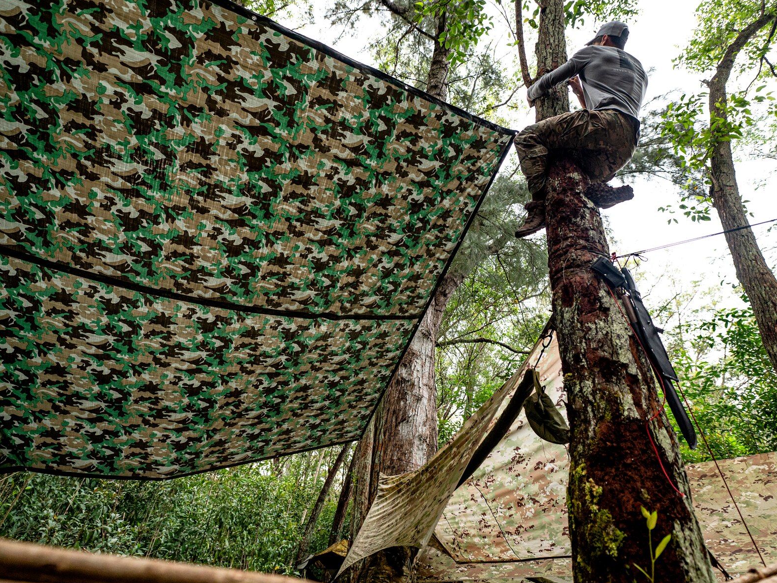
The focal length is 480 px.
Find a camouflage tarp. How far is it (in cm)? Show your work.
Location: (426, 486)
Edge pixels: (337, 573), (541, 344)
Size in the image = sqrt((541 - 337)^2 + (573 - 344)^2) = 307 px
Actual size ≈ 167.4 cm
Depth = focal length * actual size / size in the image = 480 * 167.4 / 307 = 261.7 cm
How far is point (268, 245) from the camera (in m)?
2.241
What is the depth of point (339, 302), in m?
2.546
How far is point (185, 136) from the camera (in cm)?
192.7
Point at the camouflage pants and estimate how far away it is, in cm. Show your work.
Location: (576, 144)
Edge pixels: (518, 153), (634, 135)
Size in the image = sqrt((634 - 518)^2 + (153 - 135)^2) = 117 px
Actual size ≈ 62.5 cm
Depth = focal length * actual size / size in the image = 480 * 62.5 / 117 = 256.4 cm
